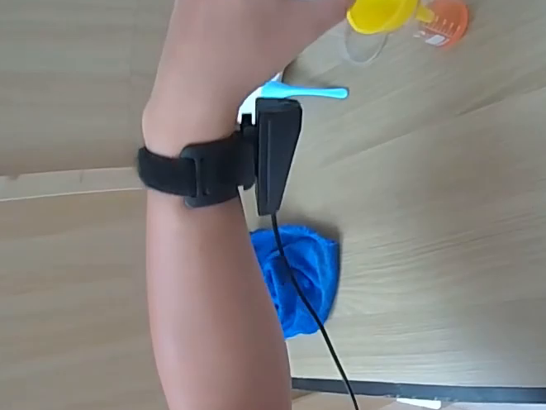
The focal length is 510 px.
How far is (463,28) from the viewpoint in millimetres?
400

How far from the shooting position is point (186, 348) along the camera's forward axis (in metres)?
0.30

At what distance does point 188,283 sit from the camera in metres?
0.29

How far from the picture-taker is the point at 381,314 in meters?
0.49

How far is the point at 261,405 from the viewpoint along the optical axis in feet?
1.04

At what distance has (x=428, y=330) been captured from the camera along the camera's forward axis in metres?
0.44

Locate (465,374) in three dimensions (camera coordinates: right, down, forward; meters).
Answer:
(0.169, 0.152, 0.413)

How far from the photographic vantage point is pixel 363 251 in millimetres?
509

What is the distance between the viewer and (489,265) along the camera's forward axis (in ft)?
1.27

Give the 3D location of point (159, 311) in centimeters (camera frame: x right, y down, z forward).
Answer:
(-7.4, 6.3, 31.2)

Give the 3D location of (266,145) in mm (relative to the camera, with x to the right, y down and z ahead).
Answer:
(-5, -35, 304)

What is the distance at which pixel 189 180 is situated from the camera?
276 millimetres
